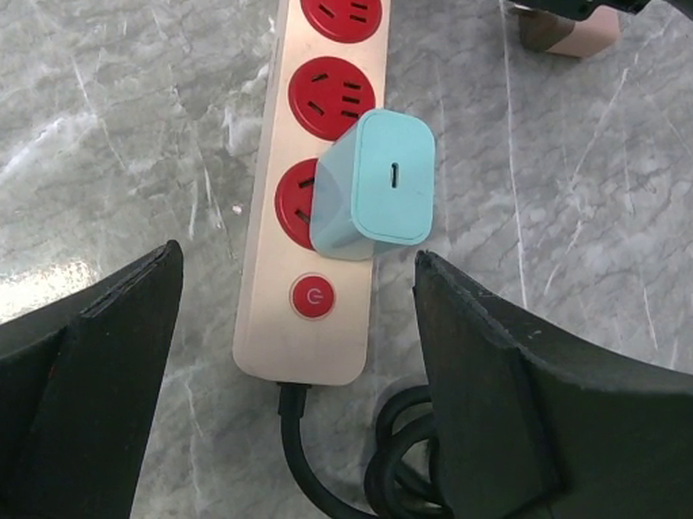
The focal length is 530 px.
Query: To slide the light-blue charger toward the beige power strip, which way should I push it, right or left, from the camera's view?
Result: left
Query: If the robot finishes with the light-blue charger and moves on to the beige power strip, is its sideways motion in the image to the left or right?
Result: left
